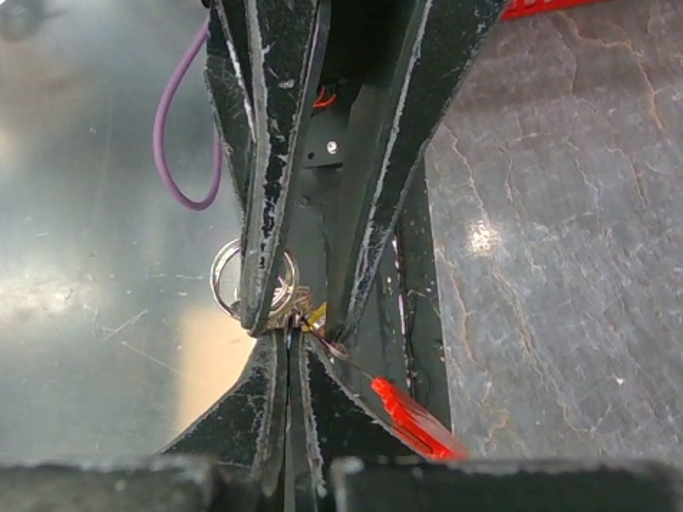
Distance of the point at (642,188) from camera < 100 centimeters? Reply YES or NO. YES
Where along the depth axis is the point at (129,69), counting from the camera? No need to be exact. Reply in plain English. Roughly 60 centimeters from the viewpoint.
The point at (508,55) is how far from the camera? No need to be exact. Reply in plain English. Close to 53 centimeters.
